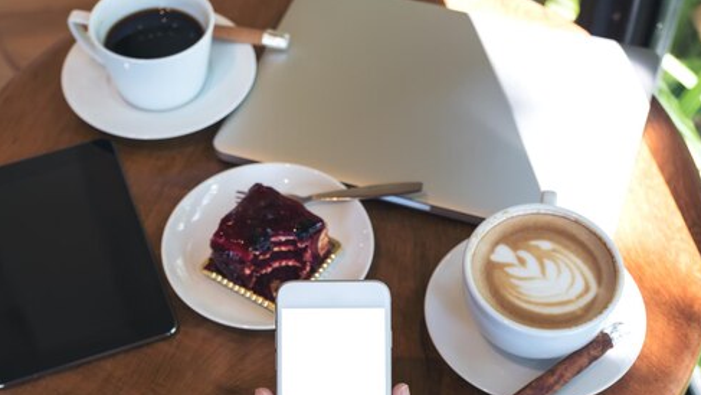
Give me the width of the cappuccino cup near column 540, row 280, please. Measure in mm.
107 millimeters
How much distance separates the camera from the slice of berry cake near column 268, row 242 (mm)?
Around 992 millimeters.
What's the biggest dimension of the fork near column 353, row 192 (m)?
Around 0.138 meters long.
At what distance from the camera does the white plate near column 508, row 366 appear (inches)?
It's about 38.2 inches away.
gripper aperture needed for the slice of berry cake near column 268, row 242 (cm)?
Somewhere near 8.1 centimeters.
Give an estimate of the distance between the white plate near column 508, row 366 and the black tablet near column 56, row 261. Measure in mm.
It's about 336 millimeters.
